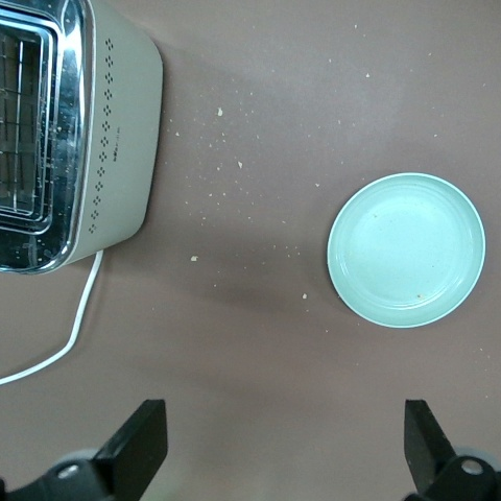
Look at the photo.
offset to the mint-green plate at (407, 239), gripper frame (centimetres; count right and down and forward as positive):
[13.1, -5.1, 36.1]
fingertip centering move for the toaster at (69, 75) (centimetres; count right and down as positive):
[-17.4, -18.5]
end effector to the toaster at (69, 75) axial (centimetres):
15.5
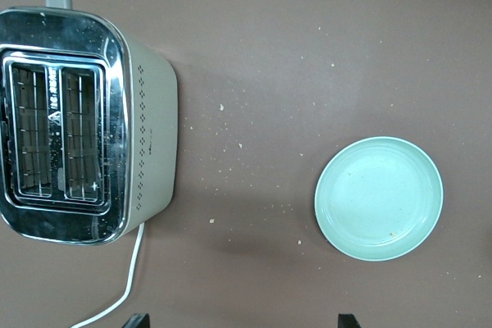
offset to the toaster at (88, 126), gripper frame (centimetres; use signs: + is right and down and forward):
[-20.2, -13.1, 22.5]
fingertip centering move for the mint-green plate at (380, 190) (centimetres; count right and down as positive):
[19.4, -4.8]
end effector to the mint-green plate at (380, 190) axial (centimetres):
35.0
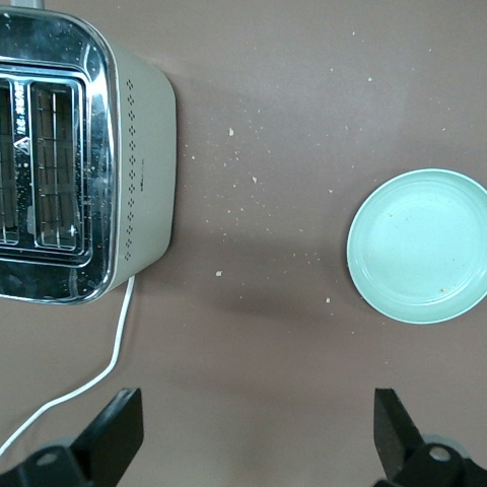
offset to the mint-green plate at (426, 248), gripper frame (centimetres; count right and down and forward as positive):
[19.3, -3.2, 34.8]
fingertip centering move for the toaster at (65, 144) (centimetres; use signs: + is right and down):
[-19.9, -14.2]
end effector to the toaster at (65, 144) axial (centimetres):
22.0
